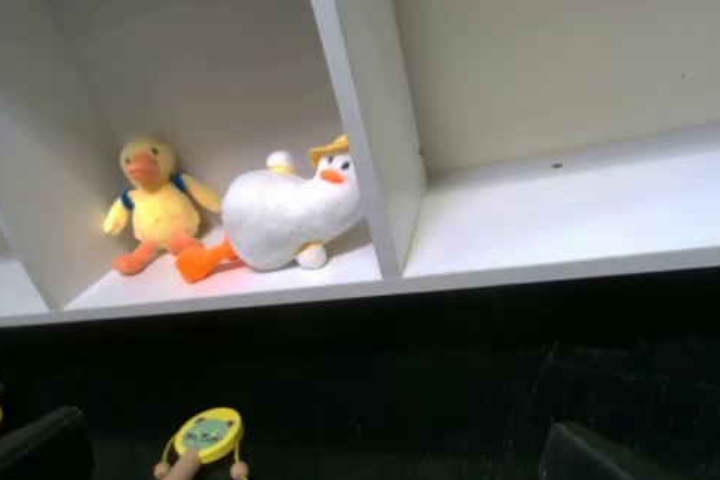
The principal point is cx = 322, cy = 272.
How far and in which direction is the small yellow rattle drum from the gripper's fingertips? Give it as x, y, z in inches using camera axes x right, y down, z forward.
Answer: (-3.2, 3.4, 9.5)
